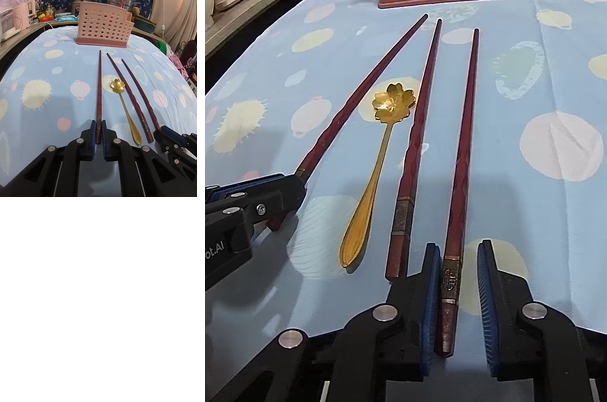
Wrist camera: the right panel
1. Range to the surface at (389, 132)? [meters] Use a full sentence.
The range from the camera to the surface at (389, 132) is 0.184 meters.
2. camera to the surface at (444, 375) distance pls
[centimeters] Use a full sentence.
From where the picture was taken, the surface at (444, 375) is about 10.2 centimeters away.
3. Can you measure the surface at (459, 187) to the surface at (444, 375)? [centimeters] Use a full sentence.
The real-world distance between the surface at (459, 187) and the surface at (444, 375) is approximately 8.6 centimeters.
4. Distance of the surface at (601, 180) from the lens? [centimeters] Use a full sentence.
Looking through the camera, the surface at (601, 180) is about 12.8 centimeters away.
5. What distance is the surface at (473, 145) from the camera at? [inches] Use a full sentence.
Seen from the camera, the surface at (473, 145) lies at a depth of 6.3 inches.
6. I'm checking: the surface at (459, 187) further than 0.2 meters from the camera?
No
